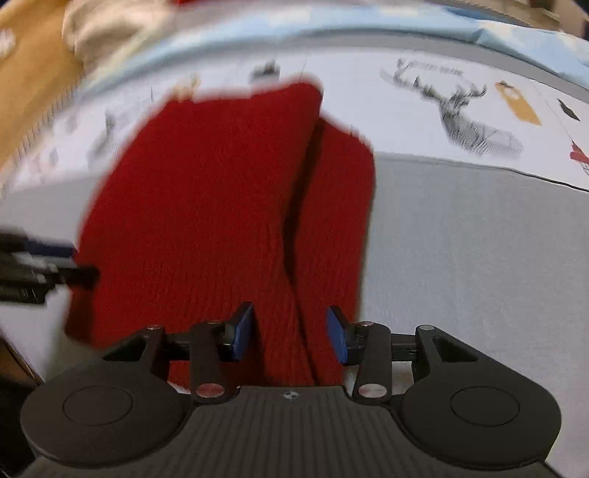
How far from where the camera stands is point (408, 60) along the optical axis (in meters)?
0.396

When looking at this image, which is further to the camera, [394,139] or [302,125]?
[394,139]

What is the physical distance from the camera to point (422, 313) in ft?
0.684

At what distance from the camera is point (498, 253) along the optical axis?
0.708ft

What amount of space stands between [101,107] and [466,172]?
2.922 feet

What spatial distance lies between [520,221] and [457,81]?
29.2 cm

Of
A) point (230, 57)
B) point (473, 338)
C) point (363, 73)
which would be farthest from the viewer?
point (230, 57)

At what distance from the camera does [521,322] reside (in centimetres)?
18.2

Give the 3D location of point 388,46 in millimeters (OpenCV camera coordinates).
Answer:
(193, -417, 431)

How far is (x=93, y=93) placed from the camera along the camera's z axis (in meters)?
0.666

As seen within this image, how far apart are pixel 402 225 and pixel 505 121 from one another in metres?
0.280

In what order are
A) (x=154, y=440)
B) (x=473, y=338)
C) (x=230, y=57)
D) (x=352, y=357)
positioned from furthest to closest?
(x=230, y=57)
(x=473, y=338)
(x=352, y=357)
(x=154, y=440)

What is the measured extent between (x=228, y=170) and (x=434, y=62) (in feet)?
1.517

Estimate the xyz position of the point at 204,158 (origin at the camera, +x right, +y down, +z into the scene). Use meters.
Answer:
(-0.080, -0.081, 0.229)

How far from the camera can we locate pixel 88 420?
3.8 cm

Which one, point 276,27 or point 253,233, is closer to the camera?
point 253,233

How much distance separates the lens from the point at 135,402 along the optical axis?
0.157 ft

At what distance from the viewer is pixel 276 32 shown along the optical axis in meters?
0.532

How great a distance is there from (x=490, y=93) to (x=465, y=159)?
209 mm

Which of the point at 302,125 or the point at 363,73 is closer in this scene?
the point at 302,125

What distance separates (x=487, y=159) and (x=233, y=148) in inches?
11.70

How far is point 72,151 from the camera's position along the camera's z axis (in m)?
0.495

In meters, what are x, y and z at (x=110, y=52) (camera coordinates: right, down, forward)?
(-0.726, -0.779, 0.692)
